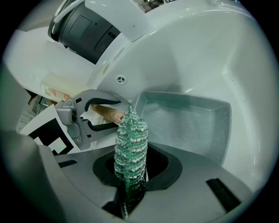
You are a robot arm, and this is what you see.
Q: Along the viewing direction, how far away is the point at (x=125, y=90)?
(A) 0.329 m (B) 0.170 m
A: B
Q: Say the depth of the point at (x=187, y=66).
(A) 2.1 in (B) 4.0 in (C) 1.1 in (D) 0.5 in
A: B
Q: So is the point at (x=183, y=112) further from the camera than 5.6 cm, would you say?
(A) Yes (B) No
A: A
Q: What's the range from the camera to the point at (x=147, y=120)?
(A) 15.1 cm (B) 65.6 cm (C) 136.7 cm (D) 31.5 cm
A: A
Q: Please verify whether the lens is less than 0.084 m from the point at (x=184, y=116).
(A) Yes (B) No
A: B
